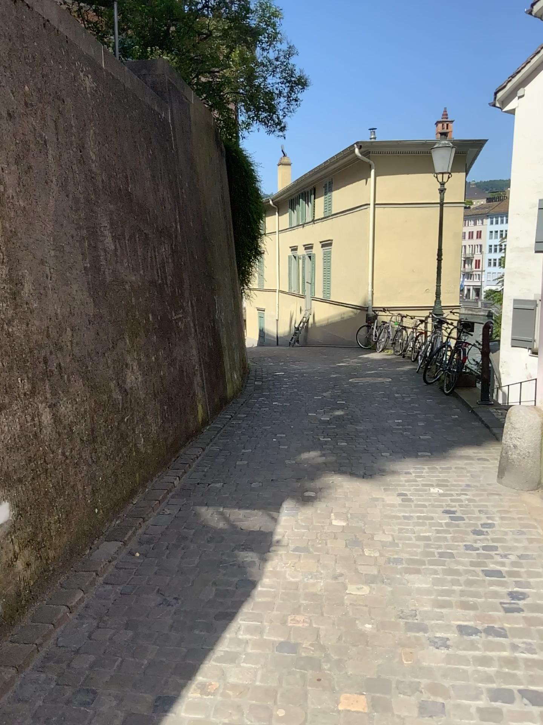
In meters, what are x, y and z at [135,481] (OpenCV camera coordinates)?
(-0.93, 0.82, 4.09)

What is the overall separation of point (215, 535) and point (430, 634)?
141cm

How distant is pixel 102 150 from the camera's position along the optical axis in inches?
154

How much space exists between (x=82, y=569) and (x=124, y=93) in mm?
3459

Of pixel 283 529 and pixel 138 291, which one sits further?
pixel 138 291

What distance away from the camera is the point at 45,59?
3219 millimetres

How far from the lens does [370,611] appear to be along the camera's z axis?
260 cm

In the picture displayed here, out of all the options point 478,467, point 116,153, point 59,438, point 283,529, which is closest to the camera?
point 59,438

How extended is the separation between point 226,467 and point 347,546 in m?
1.75

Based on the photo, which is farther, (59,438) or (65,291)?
(65,291)

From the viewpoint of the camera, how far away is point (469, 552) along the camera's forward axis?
10.3 ft

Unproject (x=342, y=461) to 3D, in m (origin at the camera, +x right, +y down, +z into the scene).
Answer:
(0.57, 0.83, 4.91)

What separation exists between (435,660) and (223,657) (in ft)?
2.63

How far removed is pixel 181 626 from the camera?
2.52 metres

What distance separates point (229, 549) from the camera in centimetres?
326

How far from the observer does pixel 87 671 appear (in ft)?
7.32

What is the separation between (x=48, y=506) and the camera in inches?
109

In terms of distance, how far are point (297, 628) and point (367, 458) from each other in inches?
102

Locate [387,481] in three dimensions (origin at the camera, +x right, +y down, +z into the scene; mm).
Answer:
(827, 871, 4336)

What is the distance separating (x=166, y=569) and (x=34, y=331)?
1.34 metres

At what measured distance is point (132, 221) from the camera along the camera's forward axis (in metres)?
4.44

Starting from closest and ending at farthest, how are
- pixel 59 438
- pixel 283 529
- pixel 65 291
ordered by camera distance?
pixel 59 438 < pixel 65 291 < pixel 283 529

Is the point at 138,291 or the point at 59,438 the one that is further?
the point at 138,291
